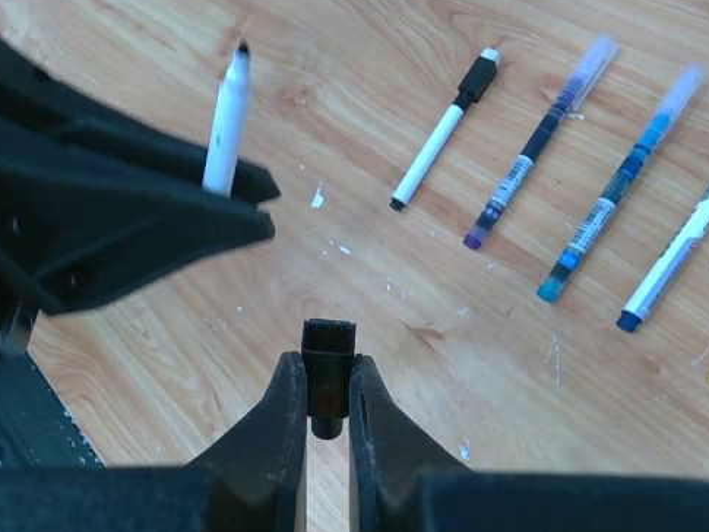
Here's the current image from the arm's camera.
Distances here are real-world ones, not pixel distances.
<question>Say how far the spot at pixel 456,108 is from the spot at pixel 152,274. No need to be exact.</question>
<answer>22cm</answer>
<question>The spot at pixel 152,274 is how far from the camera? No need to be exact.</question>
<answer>20cm</answer>
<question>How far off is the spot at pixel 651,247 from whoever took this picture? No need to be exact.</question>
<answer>29cm</answer>
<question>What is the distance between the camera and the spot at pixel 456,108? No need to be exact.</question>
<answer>34cm</answer>
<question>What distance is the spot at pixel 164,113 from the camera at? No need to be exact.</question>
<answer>44cm</answer>
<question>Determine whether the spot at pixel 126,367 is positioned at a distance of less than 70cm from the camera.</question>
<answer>Yes</answer>
